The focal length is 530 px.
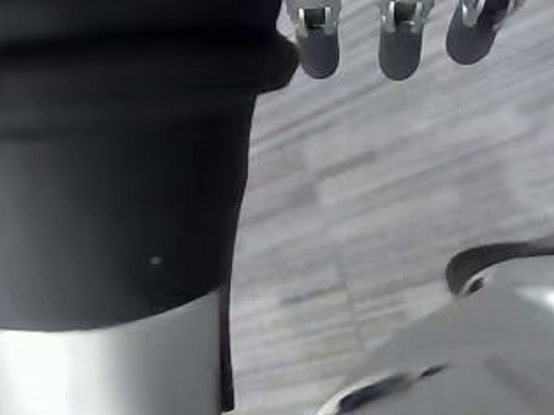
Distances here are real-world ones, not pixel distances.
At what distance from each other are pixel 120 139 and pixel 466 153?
1.916 feet

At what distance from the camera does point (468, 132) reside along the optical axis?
23.09 inches

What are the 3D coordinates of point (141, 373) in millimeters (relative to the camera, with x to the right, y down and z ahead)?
(-15, 19, 63)

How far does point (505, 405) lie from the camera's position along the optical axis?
0.127 meters

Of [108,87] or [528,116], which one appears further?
[528,116]

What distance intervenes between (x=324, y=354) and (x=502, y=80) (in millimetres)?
396

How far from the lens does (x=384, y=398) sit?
0.455 feet

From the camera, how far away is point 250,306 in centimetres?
74.2

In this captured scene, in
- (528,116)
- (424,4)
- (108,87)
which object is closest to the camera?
(108,87)

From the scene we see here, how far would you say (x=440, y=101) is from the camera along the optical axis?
1.993 ft

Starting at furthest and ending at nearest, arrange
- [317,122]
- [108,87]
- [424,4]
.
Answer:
[317,122] > [424,4] > [108,87]

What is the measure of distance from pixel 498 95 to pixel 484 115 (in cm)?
2.6

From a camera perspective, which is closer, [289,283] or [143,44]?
[143,44]

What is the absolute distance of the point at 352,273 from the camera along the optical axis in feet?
2.158

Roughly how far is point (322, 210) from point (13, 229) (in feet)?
2.097

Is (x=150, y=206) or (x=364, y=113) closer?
(x=150, y=206)

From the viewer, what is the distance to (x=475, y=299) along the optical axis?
0.897 feet

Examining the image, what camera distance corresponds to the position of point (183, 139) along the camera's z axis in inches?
2.25

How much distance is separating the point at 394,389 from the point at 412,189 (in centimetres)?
50.2

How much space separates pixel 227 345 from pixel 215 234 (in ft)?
0.069

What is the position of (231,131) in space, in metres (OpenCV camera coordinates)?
(-0.005, -0.009, 0.062)

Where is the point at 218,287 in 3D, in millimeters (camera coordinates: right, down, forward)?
(-7, 10, 69)

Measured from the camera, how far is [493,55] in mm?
576
